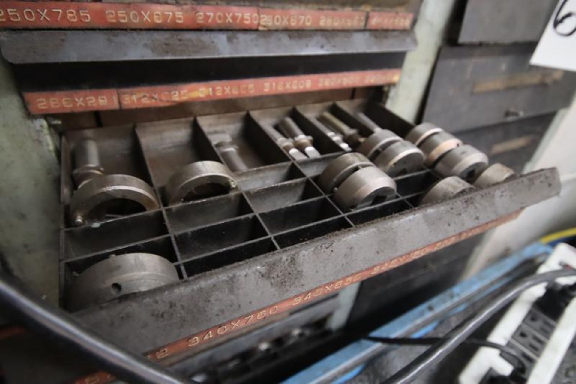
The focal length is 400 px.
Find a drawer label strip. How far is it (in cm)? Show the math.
Location: (199, 92)
Edges: (26, 103), (398, 77)
Span in the image = sqrt((398 - 26)**2 + (103 - 77)**2) = 373 px
Real span ~ 55.0 cm
Distance = focal length * real span / span in the image = 400 * 55.0 / 373 = 59.0 cm
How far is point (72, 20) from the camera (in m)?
0.48
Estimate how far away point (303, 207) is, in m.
0.56
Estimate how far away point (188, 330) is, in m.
0.39
